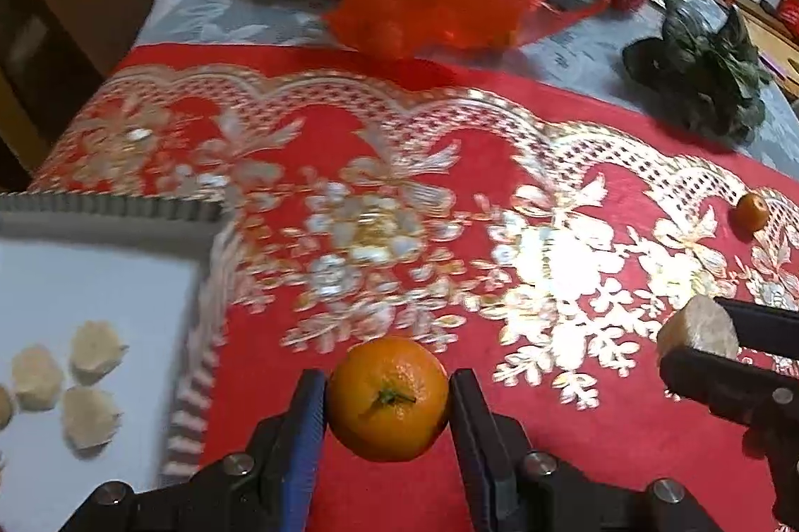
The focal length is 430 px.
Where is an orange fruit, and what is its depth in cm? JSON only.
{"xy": [385, 403], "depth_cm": 10.3}
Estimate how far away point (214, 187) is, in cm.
25.7
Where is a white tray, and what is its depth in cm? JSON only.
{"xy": [29, 266], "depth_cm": 21.9}
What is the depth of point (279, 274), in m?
0.23
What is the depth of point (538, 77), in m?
0.34
